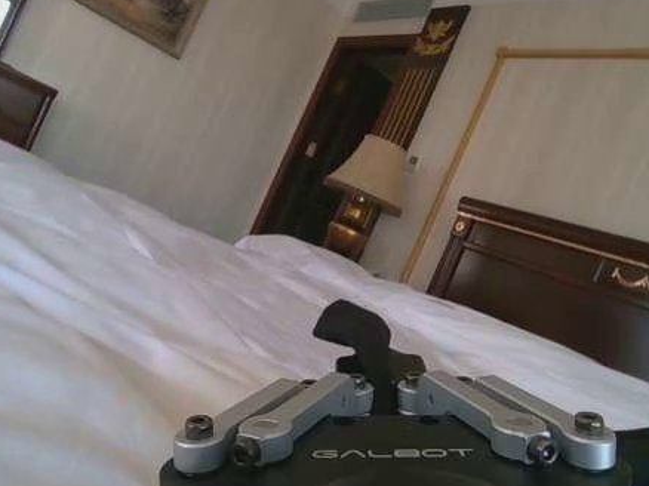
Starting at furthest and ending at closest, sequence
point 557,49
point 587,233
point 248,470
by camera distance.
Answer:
point 557,49
point 587,233
point 248,470

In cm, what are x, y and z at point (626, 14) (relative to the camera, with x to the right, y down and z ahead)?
(132.4, -100.5, 248.6)

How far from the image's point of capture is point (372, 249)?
3.159 metres

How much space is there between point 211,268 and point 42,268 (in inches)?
18.62

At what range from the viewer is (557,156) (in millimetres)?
2501

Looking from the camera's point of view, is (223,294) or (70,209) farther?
(70,209)

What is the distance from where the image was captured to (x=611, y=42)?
2.493 m

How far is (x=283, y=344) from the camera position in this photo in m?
0.601

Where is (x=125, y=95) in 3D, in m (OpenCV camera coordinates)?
(-1.182, -0.878, 3.490)

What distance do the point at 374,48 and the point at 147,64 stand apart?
1433mm

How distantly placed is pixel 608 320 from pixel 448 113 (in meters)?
1.449

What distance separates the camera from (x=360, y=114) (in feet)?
13.563

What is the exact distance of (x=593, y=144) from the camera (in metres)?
2.393

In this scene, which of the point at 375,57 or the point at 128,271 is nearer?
the point at 128,271

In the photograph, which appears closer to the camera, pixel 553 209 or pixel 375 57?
pixel 553 209

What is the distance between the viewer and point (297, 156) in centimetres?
411.2

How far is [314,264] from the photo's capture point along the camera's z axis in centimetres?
176.2

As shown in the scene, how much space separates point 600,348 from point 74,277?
2018mm

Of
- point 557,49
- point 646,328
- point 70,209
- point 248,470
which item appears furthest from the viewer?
point 557,49

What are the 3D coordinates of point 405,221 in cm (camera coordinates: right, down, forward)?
(42.4, -11.3, 304.8)

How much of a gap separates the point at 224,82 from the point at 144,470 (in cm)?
378.5

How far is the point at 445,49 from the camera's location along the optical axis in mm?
3250

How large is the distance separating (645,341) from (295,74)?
9.570 ft
